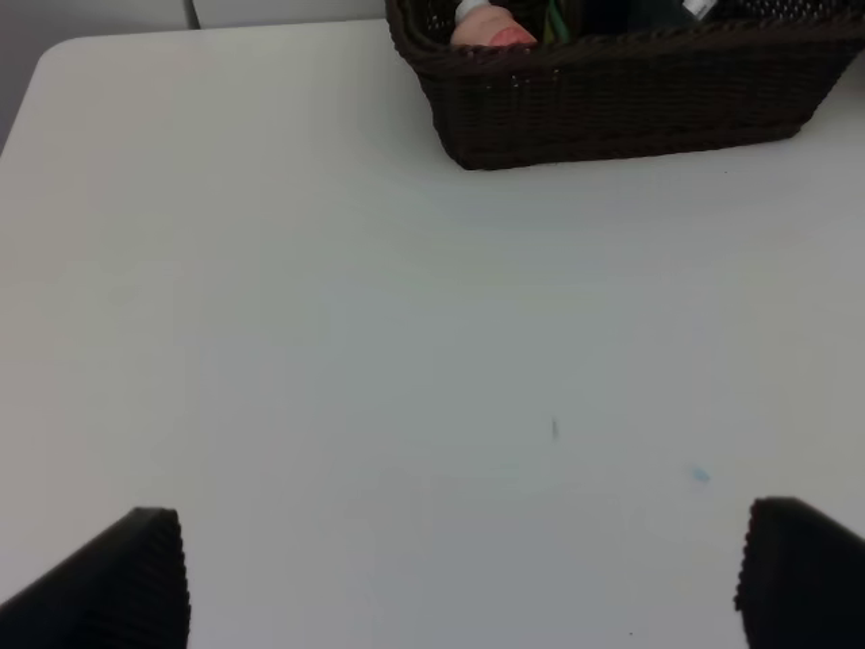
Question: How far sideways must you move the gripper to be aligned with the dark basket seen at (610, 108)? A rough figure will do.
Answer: 4 inches right.

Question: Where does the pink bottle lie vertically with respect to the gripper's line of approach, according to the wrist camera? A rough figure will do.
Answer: 2 inches up.

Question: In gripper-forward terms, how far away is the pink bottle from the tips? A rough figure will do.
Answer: 17 inches.

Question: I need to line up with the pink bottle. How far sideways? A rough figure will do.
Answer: 1 inch right.

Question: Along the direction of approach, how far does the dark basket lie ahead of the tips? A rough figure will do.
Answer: 15 inches.

